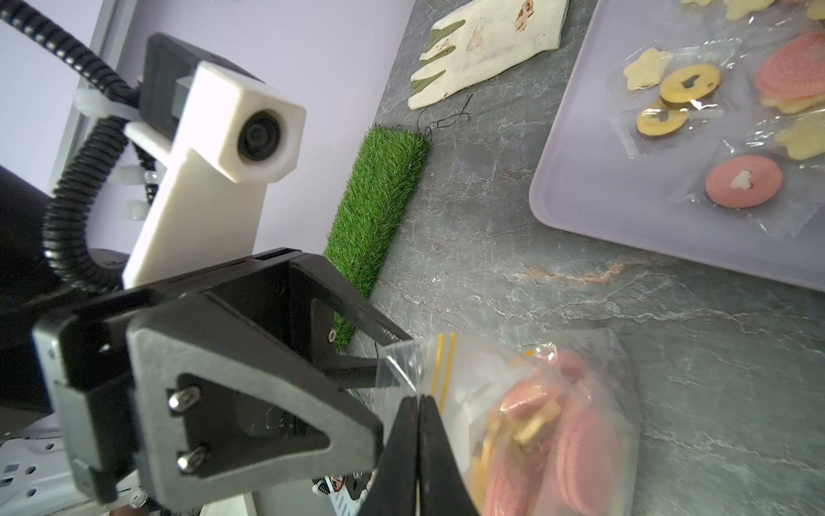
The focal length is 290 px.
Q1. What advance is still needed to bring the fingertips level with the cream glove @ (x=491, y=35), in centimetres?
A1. 39.2cm.

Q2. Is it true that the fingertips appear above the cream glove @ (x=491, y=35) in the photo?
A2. No.

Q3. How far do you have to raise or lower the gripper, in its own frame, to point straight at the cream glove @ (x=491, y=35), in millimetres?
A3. Shift 154mm up.

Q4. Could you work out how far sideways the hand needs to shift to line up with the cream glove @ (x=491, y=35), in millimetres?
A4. Best guess: 97mm to the right.

